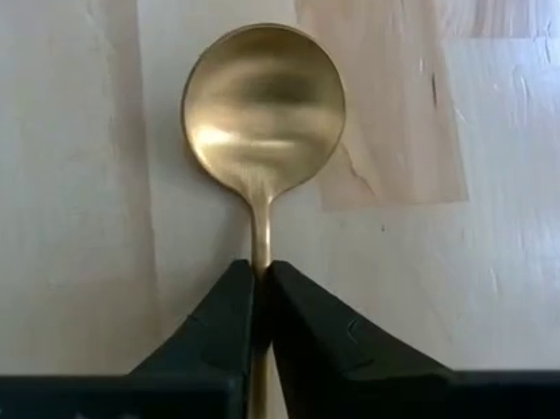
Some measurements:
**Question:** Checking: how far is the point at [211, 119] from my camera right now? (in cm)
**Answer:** about 9.8 cm

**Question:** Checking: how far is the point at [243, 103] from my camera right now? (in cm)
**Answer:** about 9.9 cm

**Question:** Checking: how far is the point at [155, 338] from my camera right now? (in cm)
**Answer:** about 9.8 cm

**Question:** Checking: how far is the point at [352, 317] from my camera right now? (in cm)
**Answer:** about 7.7 cm

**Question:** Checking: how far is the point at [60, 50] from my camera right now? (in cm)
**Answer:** about 9.8 cm

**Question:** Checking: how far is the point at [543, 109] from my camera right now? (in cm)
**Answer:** about 12.5 cm

